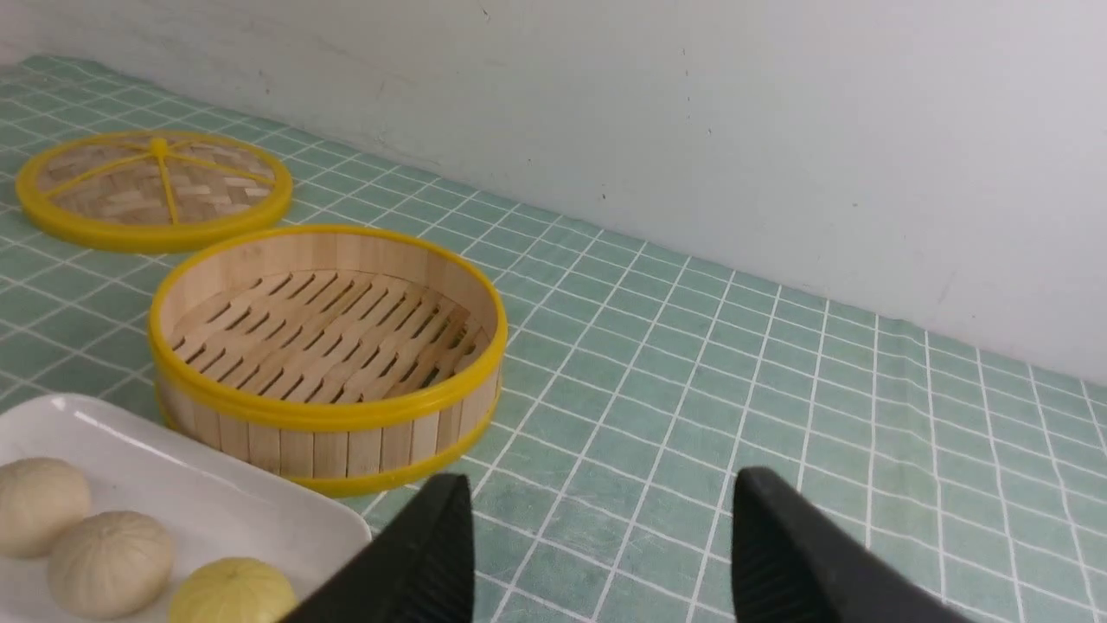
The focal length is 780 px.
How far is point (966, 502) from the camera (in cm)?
56.4
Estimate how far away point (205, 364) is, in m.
0.503
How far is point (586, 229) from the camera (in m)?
0.826
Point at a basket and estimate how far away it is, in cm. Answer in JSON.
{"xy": [329, 325], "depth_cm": 56.2}
